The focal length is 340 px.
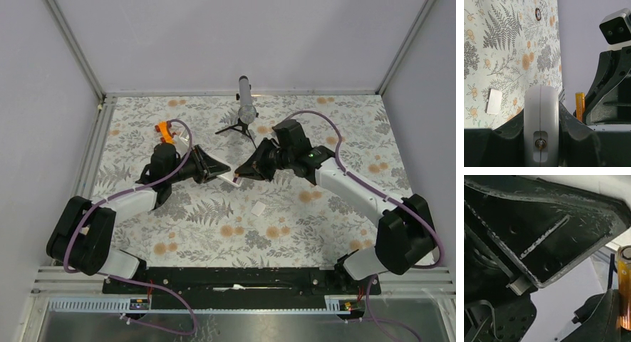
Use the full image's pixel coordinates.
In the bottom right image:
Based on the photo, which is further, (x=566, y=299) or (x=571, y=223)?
(x=566, y=299)

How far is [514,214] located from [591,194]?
60 mm

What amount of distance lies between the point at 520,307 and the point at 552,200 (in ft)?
0.57

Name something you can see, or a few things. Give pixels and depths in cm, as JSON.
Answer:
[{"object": "remote", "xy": [611, 179], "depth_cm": 14.9}, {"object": "orange battery", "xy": [629, 283], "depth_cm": 12.5}]

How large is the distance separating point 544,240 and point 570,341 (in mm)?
118

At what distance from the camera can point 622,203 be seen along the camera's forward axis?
153 mm

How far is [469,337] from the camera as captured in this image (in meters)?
0.34

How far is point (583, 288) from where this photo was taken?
2.850 ft

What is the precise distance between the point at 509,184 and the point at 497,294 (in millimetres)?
147

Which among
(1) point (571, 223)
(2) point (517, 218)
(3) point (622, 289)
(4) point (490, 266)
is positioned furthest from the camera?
(4) point (490, 266)

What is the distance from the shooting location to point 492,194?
192 millimetres

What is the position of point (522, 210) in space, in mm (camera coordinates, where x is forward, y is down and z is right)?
(204, -28, -13)

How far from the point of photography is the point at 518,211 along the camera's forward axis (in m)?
0.21

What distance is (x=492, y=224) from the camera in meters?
0.21

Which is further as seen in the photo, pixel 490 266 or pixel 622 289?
pixel 490 266

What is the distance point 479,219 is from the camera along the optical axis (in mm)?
213

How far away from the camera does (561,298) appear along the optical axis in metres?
0.85

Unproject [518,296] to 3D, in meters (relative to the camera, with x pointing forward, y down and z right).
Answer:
(0.322, 0.035, -0.024)
